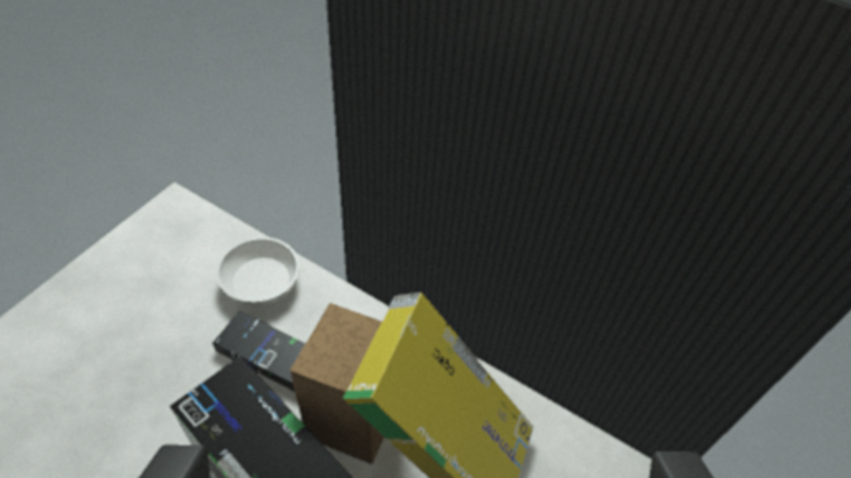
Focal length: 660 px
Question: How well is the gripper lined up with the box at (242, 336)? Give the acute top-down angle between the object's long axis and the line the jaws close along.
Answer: 26°

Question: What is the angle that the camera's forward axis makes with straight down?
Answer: 40°

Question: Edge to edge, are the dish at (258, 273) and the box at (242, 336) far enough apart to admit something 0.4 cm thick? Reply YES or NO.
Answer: YES

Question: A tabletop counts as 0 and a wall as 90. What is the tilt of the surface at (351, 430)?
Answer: 90°

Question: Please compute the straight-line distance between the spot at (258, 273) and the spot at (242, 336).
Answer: 7.3 cm

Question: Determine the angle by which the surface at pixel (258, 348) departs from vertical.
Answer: 90°

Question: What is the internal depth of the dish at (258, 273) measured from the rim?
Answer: 1.7 cm

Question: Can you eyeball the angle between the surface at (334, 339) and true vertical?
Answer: 90°

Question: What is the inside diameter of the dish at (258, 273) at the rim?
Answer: 6.6 cm

